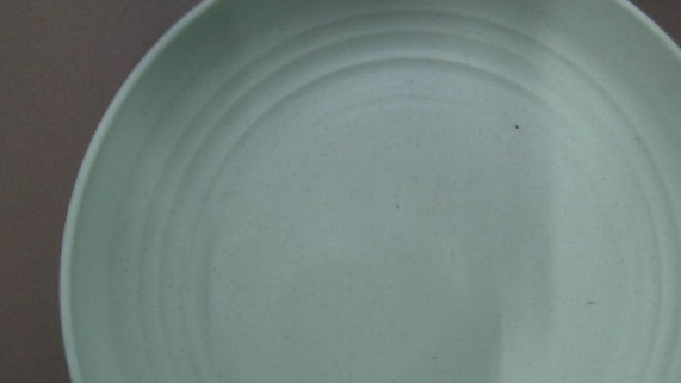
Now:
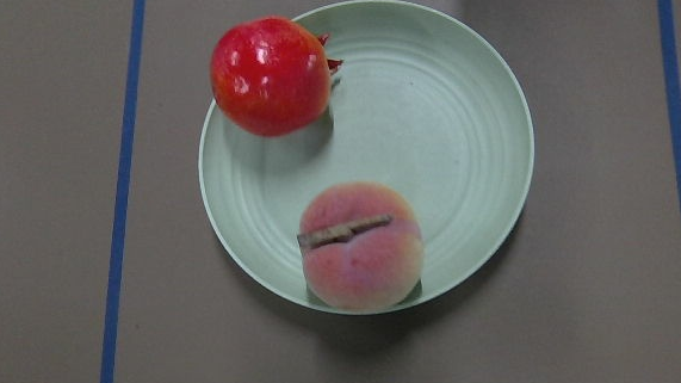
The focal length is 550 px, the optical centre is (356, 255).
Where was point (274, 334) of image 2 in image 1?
out of view
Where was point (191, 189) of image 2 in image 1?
[50, 315]
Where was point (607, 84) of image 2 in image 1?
out of view
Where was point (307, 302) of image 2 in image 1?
out of view
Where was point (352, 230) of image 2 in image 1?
out of view
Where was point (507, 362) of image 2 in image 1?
out of view
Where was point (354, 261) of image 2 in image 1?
out of view
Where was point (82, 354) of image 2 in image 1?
out of view
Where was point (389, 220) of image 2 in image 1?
out of view
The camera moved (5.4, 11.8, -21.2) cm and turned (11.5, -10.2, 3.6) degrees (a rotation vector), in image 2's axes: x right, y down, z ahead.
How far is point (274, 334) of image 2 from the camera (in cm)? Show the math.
Same point in image 1: out of view, so can't triangulate
Estimated depth ≈ 38.8 cm
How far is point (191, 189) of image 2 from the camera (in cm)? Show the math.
Same point in image 1: (50, 315)
Lens distortion: small
With the camera's turn undone = (50, 315) rotated by (-11.5, 10.2, -3.6) degrees = (165, 437)
Disparity in y = 437 − 189 = 248 px
Pixels from centre = 437 − 255 = 182 px
Depth = (focal length × move down − pixels from centre × move ahead) ÷ disparity = (550 × 11.8 − 182 × (-21.2)) ÷ 248 = (6490 − (-3858.4)) ÷ 248 = 10348.4 ÷ 248 = 41.7 cm
